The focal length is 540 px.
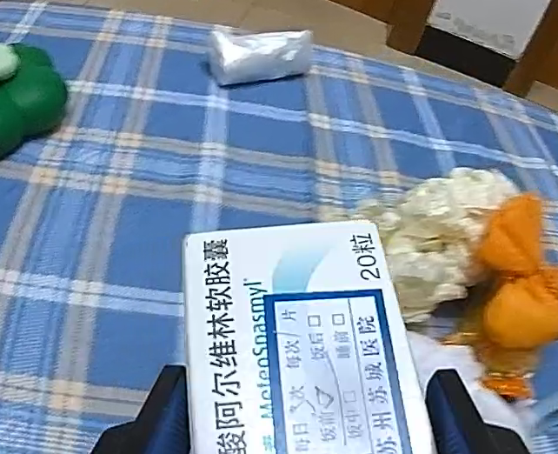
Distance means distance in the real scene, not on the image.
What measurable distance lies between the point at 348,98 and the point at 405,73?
0.082 m

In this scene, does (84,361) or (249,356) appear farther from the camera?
(84,361)

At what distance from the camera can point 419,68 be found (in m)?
1.697

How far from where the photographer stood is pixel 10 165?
25.4cm

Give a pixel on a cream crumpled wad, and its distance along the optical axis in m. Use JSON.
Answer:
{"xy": [445, 223], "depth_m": 0.225}

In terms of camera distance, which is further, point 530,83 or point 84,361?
point 530,83

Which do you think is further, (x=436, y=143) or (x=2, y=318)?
(x=436, y=143)

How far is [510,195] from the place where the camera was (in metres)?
0.231

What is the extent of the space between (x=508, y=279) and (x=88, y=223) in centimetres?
19.2

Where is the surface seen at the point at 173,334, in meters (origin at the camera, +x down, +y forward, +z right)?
(0.043, 0.213, -0.043)

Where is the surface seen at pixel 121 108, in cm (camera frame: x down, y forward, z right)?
(-7.1, 30.6, -9.5)

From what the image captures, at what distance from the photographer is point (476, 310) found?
22.5 centimetres

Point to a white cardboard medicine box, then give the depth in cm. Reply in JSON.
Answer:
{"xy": [314, 423], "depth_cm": 10.2}

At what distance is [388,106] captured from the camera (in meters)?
0.376

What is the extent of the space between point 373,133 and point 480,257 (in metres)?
0.154

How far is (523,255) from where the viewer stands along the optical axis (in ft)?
0.695

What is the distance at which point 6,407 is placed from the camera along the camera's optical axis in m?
0.173

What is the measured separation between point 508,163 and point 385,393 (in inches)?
12.02

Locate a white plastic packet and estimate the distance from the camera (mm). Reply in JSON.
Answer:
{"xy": [257, 56], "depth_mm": 341}

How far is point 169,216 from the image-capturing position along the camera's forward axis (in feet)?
0.839
